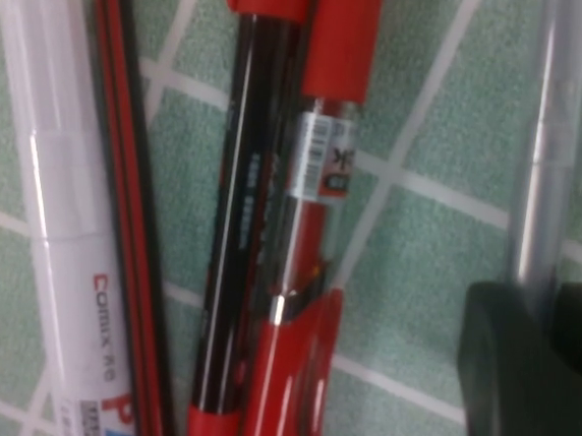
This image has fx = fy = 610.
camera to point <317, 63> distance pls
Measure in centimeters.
10.3 centimeters

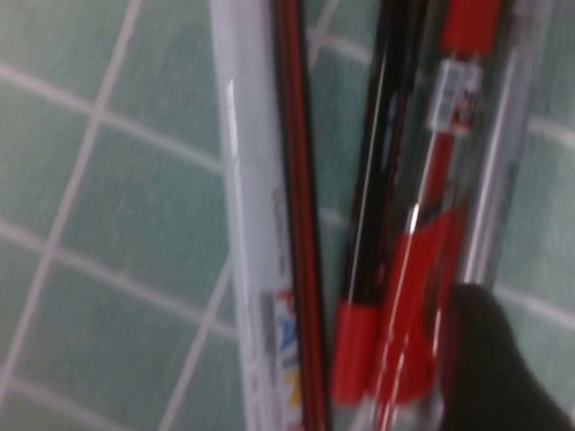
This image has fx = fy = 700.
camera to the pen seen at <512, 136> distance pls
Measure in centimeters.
17.1 centimeters

